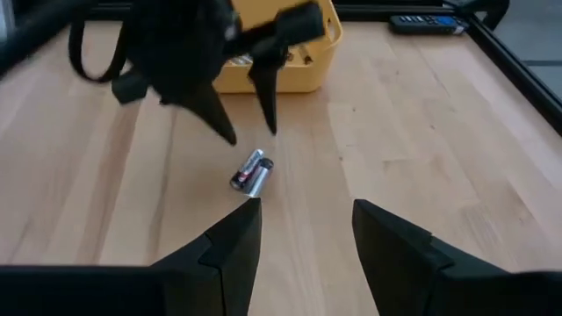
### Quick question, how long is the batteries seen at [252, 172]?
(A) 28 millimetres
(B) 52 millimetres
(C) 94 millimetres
B

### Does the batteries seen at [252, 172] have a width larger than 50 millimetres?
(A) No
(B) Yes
A

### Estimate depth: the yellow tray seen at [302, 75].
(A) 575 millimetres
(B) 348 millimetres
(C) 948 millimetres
B

